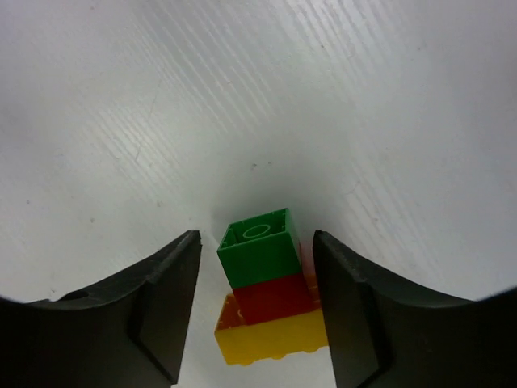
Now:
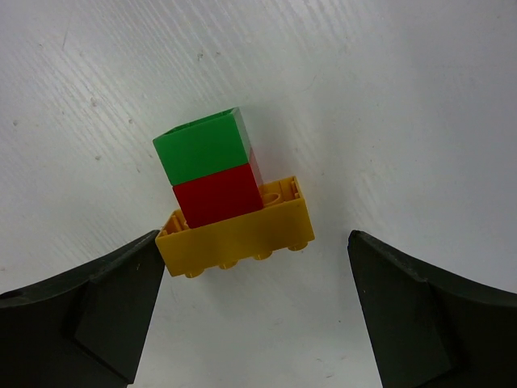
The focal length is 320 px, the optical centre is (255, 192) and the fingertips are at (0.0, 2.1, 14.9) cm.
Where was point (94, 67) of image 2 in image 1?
[162, 176]
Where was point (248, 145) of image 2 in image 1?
[298, 247]
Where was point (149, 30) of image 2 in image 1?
[210, 146]
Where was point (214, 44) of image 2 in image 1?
[266, 156]
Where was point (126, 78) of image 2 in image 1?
[189, 184]
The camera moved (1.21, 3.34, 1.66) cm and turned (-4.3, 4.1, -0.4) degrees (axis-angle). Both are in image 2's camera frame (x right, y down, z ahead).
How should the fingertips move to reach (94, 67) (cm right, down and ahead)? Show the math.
Same point in image 1: (162, 176)
Lens distortion: small
Corrected for the turn = (162, 176) rotated by (4.3, -4.1, 0.4) degrees = (136, 150)
Shift in y = 150 - 67 = 83 px
Pixels from centre = 150 - 192 = -42 px
Depth = (focal length * move down - pixels from centre * move ahead) / shift = (320 * 3.34 - (-42) * 1.66) / 83 = (1068.8 - (-69.72)) / 83 = 1138.52 / 83 = 13.7 cm
Right of the camera = (x - centre x) * depth / focal length = (94 - 255) * 13.7 / 320 = -6.9 cm
Down from the camera = (y - centre y) * depth / focal length = (67 - 192) * 13.7 / 320 = -5.4 cm
Offset = (right, down, depth) - fingertips = (-6.9, -5.4, 13.7) - (0.0, 2.1, 14.9) = (-6.9, -7.5, -1.2) cm
Between the fingers? no
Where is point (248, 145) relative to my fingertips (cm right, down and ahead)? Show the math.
Same point in image 1: (298, 247)
Lens distortion: small
Corrected for the turn = (298, 247) rotated by (4.3, -4.1, 0.4) degrees = (274, 222)
Shift in y = 222 - 145 = 77 px
Pixels from centre = 222 - 192 = 30 px
Depth = (focal length * move down - pixels from centre * move ahead) / shift = (320 * 3.34 - 30 * 1.66) / 77 = (1068.8 - 49.8) / 77 = 1019 / 77 = 13.2 cm
Right of the camera = (x - centre x) * depth / focal length = (248 - 255) * 13.2 / 320 = -0.3 cm
Down from the camera = (y - centre y) * depth / focal length = (145 - 192) * 13.2 / 320 = -1.9 cm
Offset = (right, down, depth) - fingertips = (-0.3, -1.9, 13.2) - (0.0, 2.1, 14.9) = (-0.3, -4.0, -1.7) cm
Between the fingers? no
